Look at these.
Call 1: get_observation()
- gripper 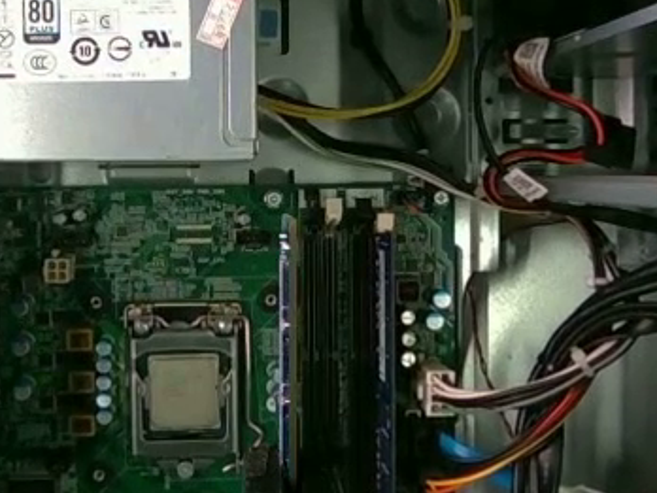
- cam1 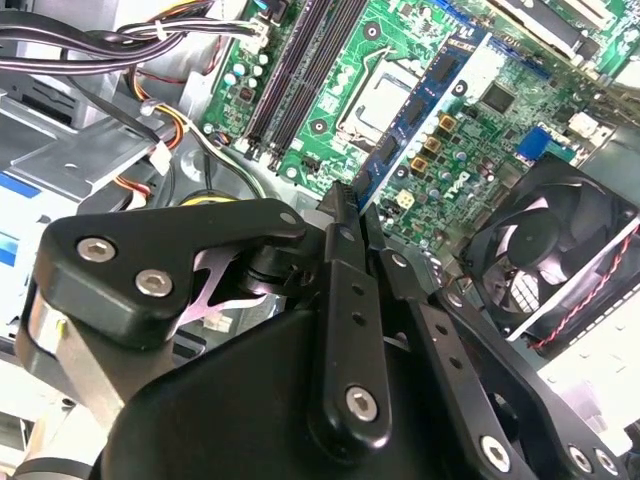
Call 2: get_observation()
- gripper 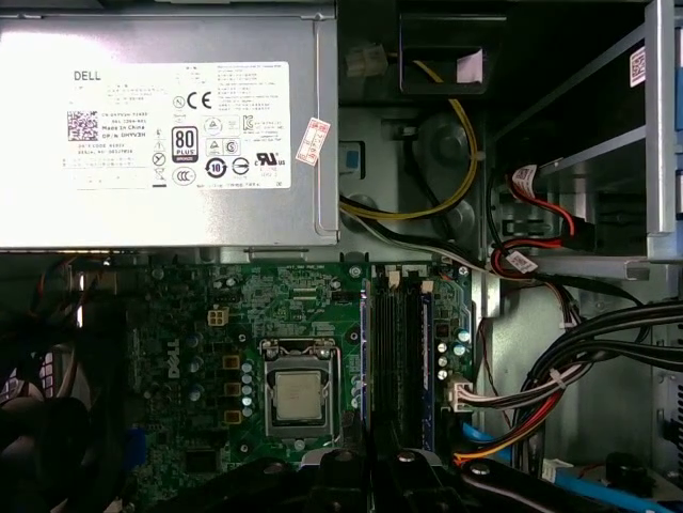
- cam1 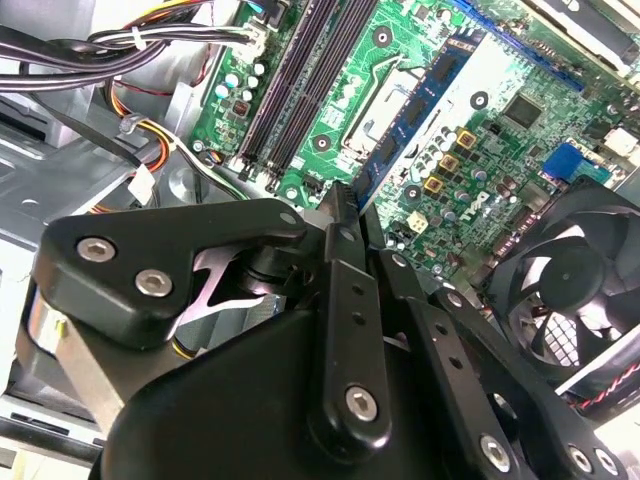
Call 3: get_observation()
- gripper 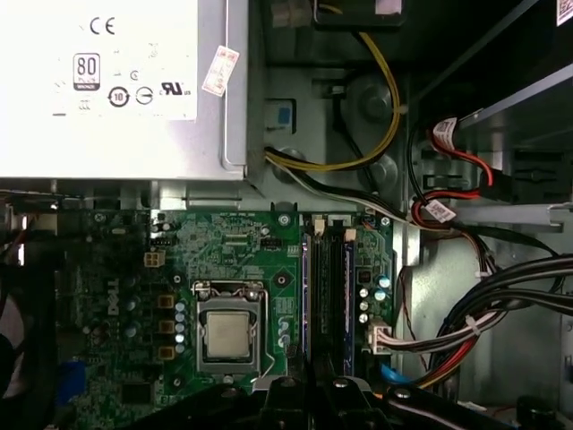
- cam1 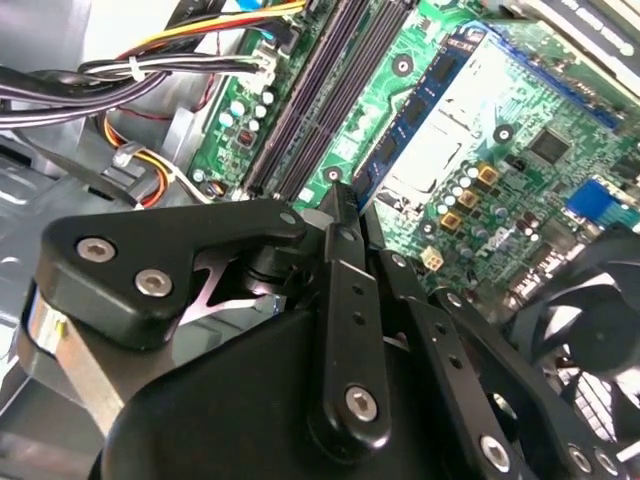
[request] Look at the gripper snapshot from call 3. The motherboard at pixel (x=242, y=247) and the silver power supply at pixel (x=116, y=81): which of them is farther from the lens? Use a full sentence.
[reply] Between the motherboard at pixel (x=242, y=247) and the silver power supply at pixel (x=116, y=81), the more distant from the lens is the motherboard.
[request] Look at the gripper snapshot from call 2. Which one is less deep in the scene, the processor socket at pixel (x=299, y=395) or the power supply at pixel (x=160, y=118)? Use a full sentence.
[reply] Depth-wise, of the processor socket at pixel (x=299, y=395) and the power supply at pixel (x=160, y=118), the nearer is the power supply.
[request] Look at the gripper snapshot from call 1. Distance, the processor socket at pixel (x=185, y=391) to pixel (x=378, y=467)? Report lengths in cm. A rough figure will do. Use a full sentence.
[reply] The real-world distance between the processor socket at pixel (x=185, y=391) and pixel (x=378, y=467) is approximately 9 cm.
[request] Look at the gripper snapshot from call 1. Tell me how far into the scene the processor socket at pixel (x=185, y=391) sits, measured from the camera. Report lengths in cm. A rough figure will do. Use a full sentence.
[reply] The range from the camera to the processor socket at pixel (x=185, y=391) is 32 cm.
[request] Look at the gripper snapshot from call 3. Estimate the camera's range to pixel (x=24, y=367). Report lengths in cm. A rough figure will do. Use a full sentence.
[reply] The depth of pixel (x=24, y=367) is 19 cm.
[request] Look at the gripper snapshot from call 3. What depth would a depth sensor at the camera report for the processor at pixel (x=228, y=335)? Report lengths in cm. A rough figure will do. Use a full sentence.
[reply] From the lens, the processor at pixel (x=228, y=335) is about 25 cm away.
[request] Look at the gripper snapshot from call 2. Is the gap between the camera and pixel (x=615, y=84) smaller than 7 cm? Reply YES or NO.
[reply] NO.
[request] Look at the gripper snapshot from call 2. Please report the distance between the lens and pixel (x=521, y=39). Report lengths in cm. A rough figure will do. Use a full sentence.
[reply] Relative to the camera, pixel (x=521, y=39) sits at a depth of 17 cm.
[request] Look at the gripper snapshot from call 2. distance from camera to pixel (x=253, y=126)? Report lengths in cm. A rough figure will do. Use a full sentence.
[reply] Pixel (x=253, y=126) appears at a camera distance of 14 cm.
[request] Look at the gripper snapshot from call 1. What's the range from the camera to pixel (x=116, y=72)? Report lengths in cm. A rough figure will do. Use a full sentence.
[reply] From where the picture was taken, pixel (x=116, y=72) is about 17 cm away.
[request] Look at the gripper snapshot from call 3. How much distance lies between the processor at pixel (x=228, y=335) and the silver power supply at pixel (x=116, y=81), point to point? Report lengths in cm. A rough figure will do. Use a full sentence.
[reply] A string stretched from the processor at pixel (x=228, y=335) to the silver power supply at pixel (x=116, y=81) would measure 19 cm.
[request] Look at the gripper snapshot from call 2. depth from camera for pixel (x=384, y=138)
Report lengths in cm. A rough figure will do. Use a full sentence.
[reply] As far as I can tell, pixel (x=384, y=138) is 29 cm from the camera.
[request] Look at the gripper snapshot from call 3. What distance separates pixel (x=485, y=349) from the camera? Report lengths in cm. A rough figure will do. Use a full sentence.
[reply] Along the camera's viewing axis, pixel (x=485, y=349) is 28 cm out.
